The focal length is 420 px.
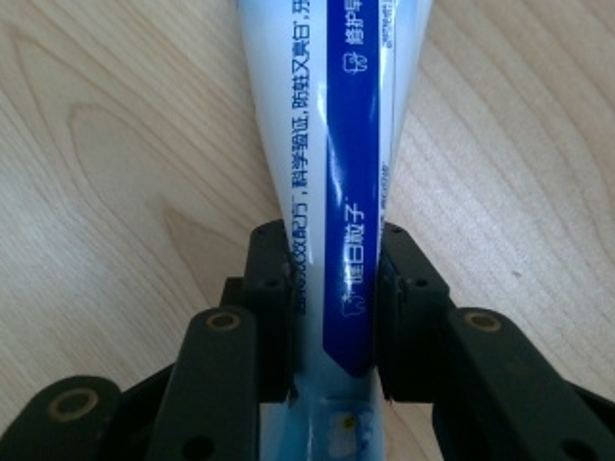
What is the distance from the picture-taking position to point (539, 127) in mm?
127

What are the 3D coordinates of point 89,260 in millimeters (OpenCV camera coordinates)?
(-68, 9, 127)

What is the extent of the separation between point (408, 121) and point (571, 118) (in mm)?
49

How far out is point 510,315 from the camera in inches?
5.14

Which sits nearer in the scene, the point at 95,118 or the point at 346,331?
the point at 346,331

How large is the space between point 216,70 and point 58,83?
0.049 metres

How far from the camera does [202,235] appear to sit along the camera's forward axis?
0.127 metres

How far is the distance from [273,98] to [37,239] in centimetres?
9.4

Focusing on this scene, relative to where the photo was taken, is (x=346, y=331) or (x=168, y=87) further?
(x=168, y=87)

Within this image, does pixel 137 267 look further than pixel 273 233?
Yes

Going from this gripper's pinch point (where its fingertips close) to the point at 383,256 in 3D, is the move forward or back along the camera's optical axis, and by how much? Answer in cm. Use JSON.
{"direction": "back", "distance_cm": 2.7}

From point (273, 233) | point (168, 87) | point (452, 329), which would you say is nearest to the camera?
point (452, 329)

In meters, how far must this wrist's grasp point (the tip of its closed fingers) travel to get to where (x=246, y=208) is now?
0.030

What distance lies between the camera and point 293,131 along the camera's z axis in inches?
3.22

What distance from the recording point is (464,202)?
0.420 feet

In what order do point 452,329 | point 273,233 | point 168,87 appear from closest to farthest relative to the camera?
point 452,329
point 273,233
point 168,87

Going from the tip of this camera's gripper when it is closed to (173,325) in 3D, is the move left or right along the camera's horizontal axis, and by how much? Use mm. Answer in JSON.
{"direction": "left", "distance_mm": 46}

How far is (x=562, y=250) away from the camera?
0.425 feet

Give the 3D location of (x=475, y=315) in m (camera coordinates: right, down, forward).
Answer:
(0.029, 0.015, 0.073)

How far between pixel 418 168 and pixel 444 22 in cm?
4.4

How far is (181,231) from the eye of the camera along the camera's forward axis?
127 millimetres

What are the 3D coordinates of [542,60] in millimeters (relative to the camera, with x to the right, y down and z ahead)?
(70, -50, 126)

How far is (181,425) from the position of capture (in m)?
0.048

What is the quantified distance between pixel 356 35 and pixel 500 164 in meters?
0.071

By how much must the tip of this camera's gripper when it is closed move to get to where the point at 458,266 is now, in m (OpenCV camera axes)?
(0.042, 0.004, 0.017)

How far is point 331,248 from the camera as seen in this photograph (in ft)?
0.270
